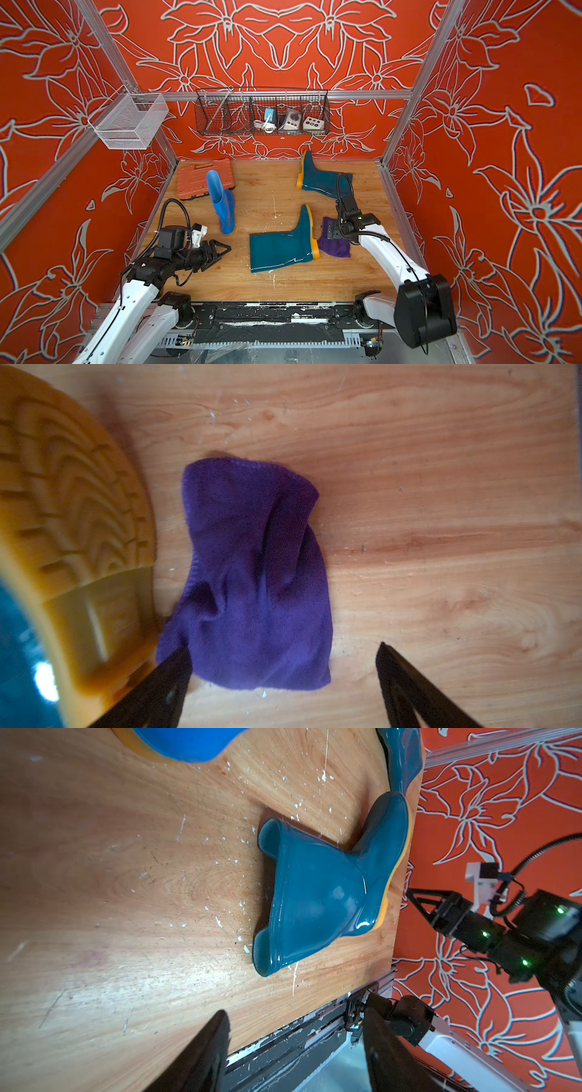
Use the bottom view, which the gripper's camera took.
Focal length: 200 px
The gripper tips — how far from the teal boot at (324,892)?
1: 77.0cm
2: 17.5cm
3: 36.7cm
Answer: 2
